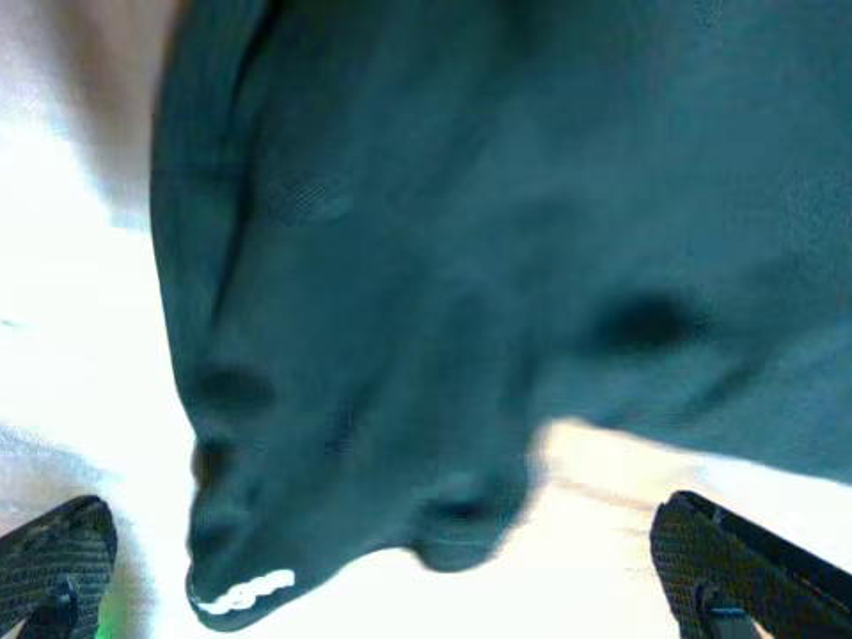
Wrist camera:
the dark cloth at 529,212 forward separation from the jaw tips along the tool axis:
0.102 metres
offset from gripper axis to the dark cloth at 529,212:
0.045 metres to the right and 0.024 metres up
